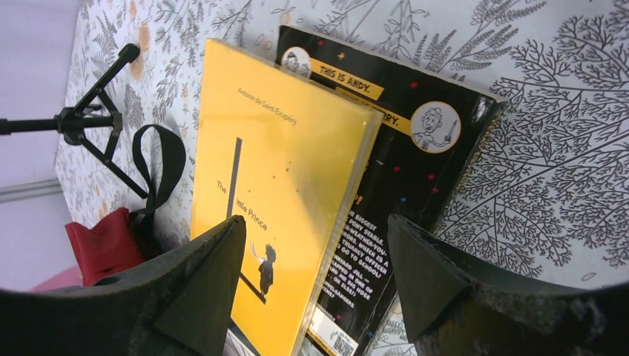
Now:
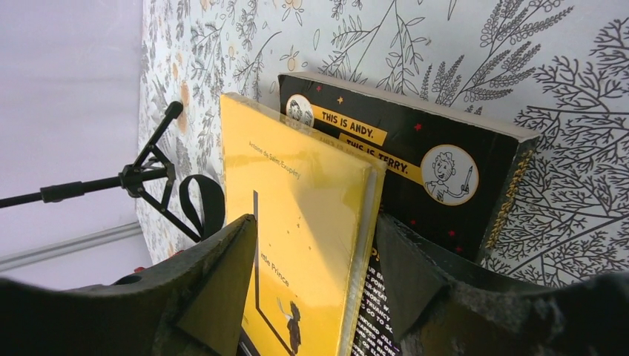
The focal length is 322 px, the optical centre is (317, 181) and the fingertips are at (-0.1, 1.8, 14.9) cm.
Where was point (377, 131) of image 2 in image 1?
[374, 87]
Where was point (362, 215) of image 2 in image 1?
[355, 161]
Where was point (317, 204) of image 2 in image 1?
[310, 149]
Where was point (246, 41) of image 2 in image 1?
out of view
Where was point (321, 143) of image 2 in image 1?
[325, 92]
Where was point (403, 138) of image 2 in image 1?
[398, 94]
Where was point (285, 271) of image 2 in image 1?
[265, 216]
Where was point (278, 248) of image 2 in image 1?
[259, 194]
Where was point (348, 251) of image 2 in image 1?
[338, 198]
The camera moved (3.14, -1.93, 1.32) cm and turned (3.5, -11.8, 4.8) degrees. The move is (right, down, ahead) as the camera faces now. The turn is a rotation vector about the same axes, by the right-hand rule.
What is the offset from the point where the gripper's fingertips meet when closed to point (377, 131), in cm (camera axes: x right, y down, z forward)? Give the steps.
Same point in image 1: (374, 87)
Lens distortion: small
Corrected for the turn = (374, 87) rotated by (-3.5, 11.8, -4.8) degrees = (437, 96)
Shift in x = 437 - 377 = 60 px
Pixels from centre = 437 - 317 = 120 px
Depth = (focal length · move right - pixels from centre · move ahead) / shift = (322 · 3.14 - 120 · 1.32) / 60 = (1011.08 - 158.4) / 60 = 852.68 / 60 = 14.2 cm
Right of the camera = (x - centre x) · depth / focal length = (377 - 317) · 14.2 / 322 = 2.6 cm
Down from the camera = (y - centre y) · depth / focal length = (131 - 181) · 14.2 / 322 = -2.2 cm
Offset = (right, down, depth) - fingertips = (2.6, -2.2, 14.2) - (-0.1, 1.8, 14.9) = (2.7, -4.0, -0.7) cm
Between the fingers? no
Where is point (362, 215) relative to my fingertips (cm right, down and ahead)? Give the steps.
Same point in image 1: (355, 161)
Lens distortion: small
Corrected for the turn = (355, 161) rotated by (-3.5, 11.8, -4.8) degrees = (424, 174)
Shift in x = 424 - 362 = 62 px
Pixels from centre = 424 - 317 = 107 px
Depth = (focal length · move right - pixels from centre · move ahead) / shift = (322 · 3.14 - 107 · 1.32) / 62 = (1011.08 - 141.24) / 62 = 869.84 / 62 = 14.0 cm
Right of the camera = (x - centre x) · depth / focal length = (362 - 317) · 14.0 / 322 = 2.0 cm
Down from the camera = (y - centre y) · depth / focal length = (215 - 181) · 14.0 / 322 = 1.5 cm
Offset = (right, down, depth) - fingertips = (2.0, 1.5, 14.0) - (-0.1, 1.8, 14.9) = (2.1, -0.3, -0.9) cm
Between the fingers? maybe
